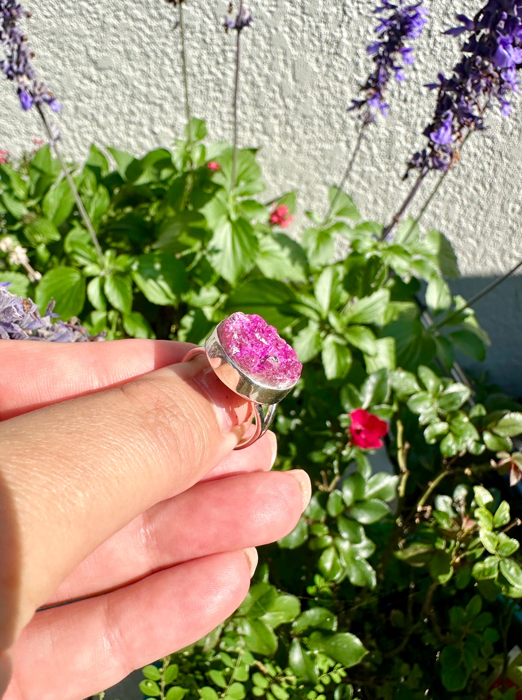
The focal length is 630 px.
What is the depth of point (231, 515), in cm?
13.5
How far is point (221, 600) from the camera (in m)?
0.130
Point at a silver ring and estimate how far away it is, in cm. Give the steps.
Position in the image: (244, 384)
Opposite edges: (207, 338), (273, 419)
Apparent size = sqrt((273 - 207)^2 + (419 - 338)^2) = 104 px
Actual size ≈ 2.0 cm
Depth = focal length * actual size / apparent size = 630 * 2.0 / 104 = 12.1 cm
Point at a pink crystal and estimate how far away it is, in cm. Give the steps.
Position in the image: (259, 350)
Opposite edges: (224, 320), (296, 381)
Apparent size = sqrt((296 - 224)^2 + (381 - 320)^2) = 94 px
Actual size ≈ 1.8 cm
Depth = focal length * actual size / apparent size = 630 * 1.8 / 94 = 12.1 cm
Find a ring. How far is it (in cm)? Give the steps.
Position in the image: (252, 366)
Opposite edges: (229, 316), (273, 418)
Apparent size = sqrt((273 - 229)^2 + (418 - 316)^2) = 111 px
Actual size ≈ 2.1 cm
Depth = focal length * actual size / apparent size = 630 * 2.1 / 111 = 11.9 cm
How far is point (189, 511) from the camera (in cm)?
13.7
